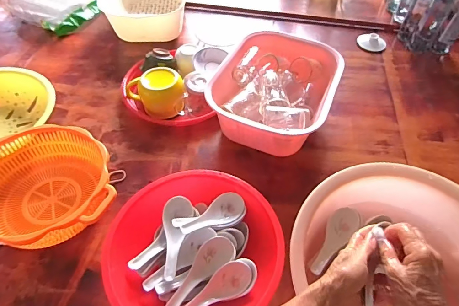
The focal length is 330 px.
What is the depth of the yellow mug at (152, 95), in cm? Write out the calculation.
Edge pixels: (125, 92), (184, 92)
True size: about 12.9 cm
Size in pixels = 184 - 125 = 59 px
Distance = focal length * true size / size in pixels = 330 * 12.9 / 59 = 72.2 cm
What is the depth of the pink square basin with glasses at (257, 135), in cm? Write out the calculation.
Edge pixels: (214, 74), (328, 114)
True size: about 25.9 cm
Size in pixels = sqrt((328 - 214)^2 + (114 - 74)^2) = 121 px
Distance = focal length * true size / size in pixels = 330 * 25.9 / 121 = 70.6 cm
